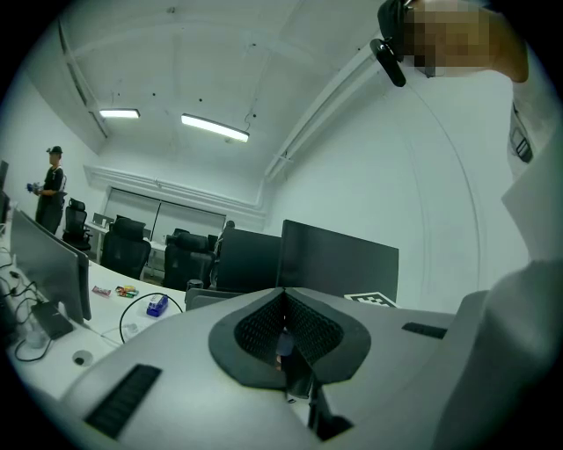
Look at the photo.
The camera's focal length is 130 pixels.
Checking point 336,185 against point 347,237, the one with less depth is point 347,237.
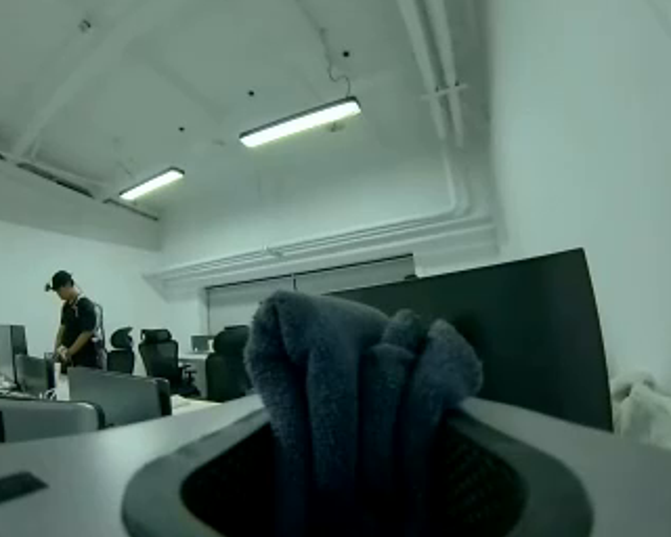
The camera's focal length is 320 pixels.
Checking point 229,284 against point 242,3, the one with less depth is point 242,3.
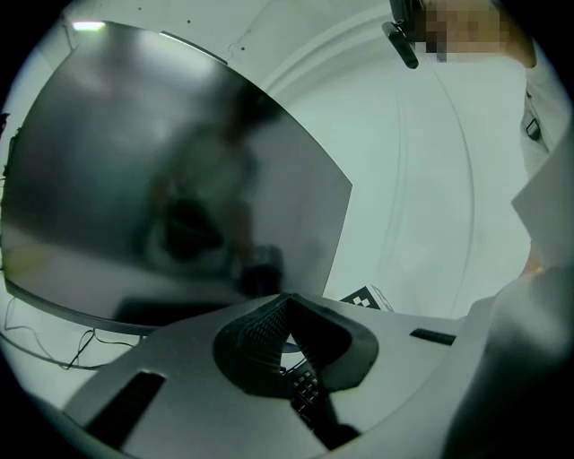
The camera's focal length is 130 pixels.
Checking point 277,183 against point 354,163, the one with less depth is point 277,183.
